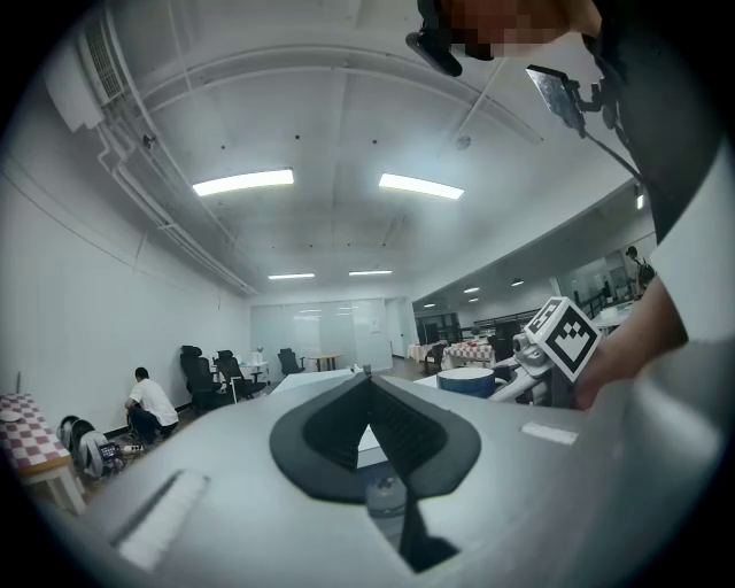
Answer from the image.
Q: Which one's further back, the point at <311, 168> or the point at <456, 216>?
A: Farther: the point at <456, 216>
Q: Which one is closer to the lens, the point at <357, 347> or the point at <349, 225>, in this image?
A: The point at <349, 225> is nearer.
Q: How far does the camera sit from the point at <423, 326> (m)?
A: Maybe 4.26 m.
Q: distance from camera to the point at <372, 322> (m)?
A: Estimated at 5.92 m.
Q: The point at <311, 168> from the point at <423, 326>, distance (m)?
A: Estimated: 4.18 m.
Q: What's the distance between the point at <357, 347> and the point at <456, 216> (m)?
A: About 4.83 m apart.
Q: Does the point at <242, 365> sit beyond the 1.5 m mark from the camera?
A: yes
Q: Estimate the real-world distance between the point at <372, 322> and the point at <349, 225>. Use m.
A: Approximately 3.28 m.
